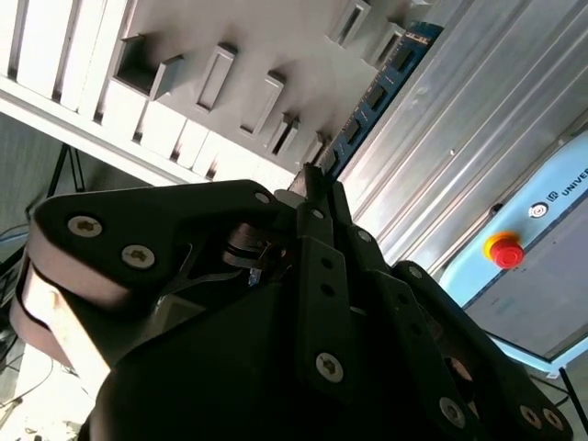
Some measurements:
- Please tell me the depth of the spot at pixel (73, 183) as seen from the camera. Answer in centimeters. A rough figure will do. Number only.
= 122
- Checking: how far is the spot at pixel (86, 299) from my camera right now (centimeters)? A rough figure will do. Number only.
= 7
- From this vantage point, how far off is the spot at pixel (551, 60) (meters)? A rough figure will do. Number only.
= 0.31
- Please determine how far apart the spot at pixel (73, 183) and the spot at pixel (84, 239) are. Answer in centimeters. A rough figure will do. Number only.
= 134
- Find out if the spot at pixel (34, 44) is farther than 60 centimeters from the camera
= no
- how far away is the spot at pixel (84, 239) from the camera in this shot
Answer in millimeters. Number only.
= 73
